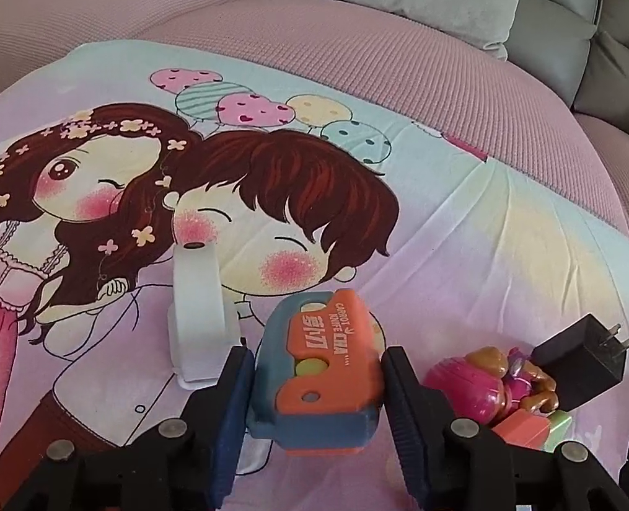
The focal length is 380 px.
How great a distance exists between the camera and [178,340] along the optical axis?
0.440 ft

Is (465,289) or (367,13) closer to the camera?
(465,289)

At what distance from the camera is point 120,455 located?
69 mm

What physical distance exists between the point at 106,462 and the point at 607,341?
223 mm

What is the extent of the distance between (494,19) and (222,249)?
745 millimetres

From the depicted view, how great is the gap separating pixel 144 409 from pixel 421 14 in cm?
76.5

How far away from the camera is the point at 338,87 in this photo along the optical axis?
15.06 inches

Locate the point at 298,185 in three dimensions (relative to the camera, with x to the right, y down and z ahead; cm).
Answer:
(-1.0, -4.5, 24.0)

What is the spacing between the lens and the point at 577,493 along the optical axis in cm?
5.0

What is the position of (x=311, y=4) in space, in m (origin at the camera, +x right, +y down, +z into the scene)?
(-0.005, -0.455, 0.581)

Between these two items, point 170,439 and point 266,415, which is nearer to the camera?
point 170,439

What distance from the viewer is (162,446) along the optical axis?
69 mm

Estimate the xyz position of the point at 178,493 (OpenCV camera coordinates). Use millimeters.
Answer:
(-27, 47, 61)

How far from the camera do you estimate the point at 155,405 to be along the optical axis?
145mm

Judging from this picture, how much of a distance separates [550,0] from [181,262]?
3.376ft

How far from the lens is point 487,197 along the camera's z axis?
285 mm

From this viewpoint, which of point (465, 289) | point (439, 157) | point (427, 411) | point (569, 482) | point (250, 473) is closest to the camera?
point (569, 482)

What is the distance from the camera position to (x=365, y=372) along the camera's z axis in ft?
0.354

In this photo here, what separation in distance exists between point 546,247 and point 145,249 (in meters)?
0.285

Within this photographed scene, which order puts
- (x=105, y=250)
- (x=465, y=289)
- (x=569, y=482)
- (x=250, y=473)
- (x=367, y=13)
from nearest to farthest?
(x=569, y=482)
(x=250, y=473)
(x=105, y=250)
(x=465, y=289)
(x=367, y=13)

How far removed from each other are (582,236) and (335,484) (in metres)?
0.305

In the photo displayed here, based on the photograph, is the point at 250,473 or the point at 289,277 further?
the point at 289,277

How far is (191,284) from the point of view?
0.461ft
